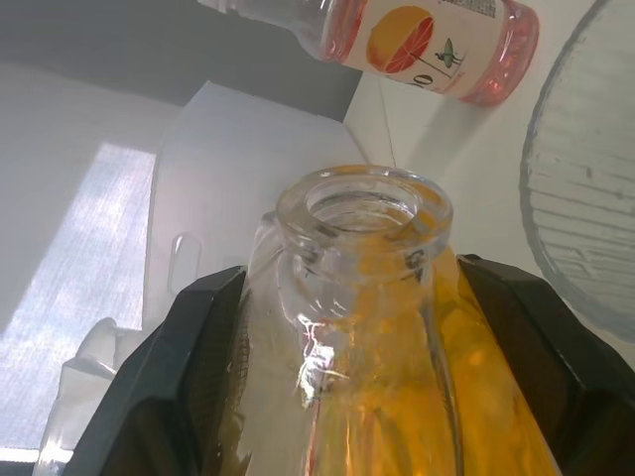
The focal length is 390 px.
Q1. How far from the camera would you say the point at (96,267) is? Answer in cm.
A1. roughly 52.3 centimetres

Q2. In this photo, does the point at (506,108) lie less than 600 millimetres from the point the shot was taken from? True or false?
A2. true

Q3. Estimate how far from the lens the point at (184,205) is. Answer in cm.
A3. roughly 35.1 centimetres

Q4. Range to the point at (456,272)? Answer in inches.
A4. roughly 3.5 inches

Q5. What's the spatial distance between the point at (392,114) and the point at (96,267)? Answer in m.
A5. roughly 0.427 metres

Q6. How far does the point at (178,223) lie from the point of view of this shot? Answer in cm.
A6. roughly 35.9 centimetres

